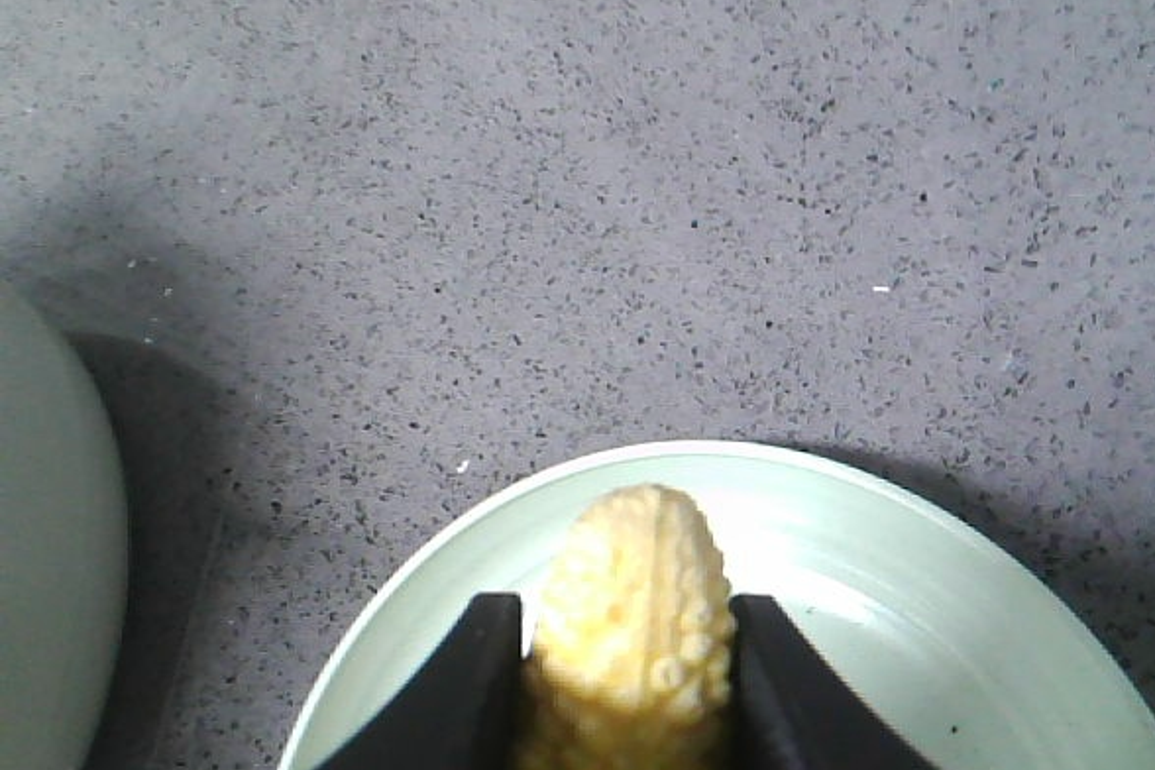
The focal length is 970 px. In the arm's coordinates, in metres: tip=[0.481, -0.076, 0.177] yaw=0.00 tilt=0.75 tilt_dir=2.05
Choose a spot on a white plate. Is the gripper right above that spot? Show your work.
White plate: pixel (928, 617)
Going straight down, the gripper lands at: (628, 666)
Offset right in the picture: about 0.028 m
Offset up in the picture: about 0.014 m
Picture right, in the arm's axes = (cos(yaw), sin(yaw)) = (cos(0.00), sin(0.00)) = (1.000, 0.000)
Picture up, in the arm's axes = (-sin(yaw), cos(yaw)) = (0.000, 1.000)
Move = offset right * picture right + offset up * picture up = 0.028 * (1.000, 0.000) + 0.014 * (0.000, 1.000) = (0.028, 0.014) m
New position = tip + move = (0.481, -0.076) + (0.028, 0.014) = (0.509, -0.062) m
Length of the move = sqrt(0.028^2 + 0.014^2) = 0.031 m
Lined up (within 0.02 m)? 0.031 >= 0.02, so no
